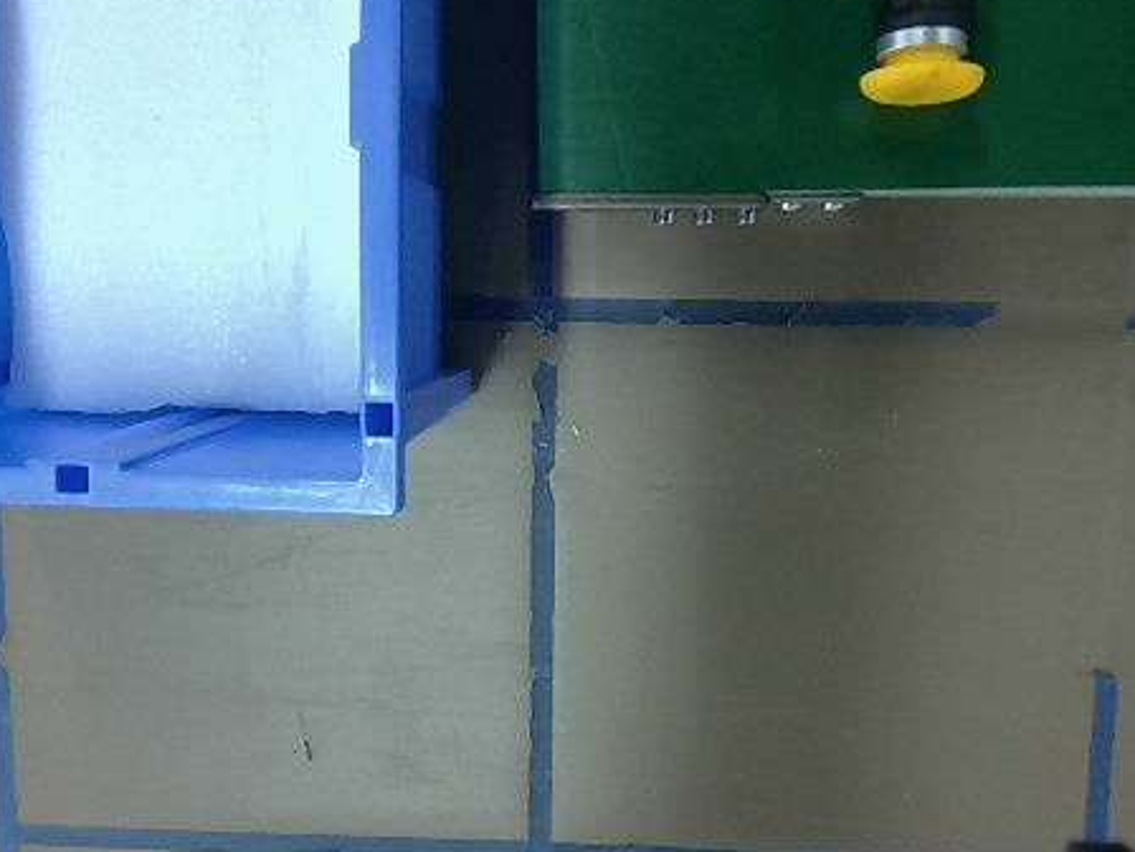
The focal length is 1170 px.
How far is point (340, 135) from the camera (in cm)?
44.8
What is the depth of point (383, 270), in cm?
34.8
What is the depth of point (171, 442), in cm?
40.1
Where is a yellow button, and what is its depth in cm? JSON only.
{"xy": [925, 74], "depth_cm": 37.6}
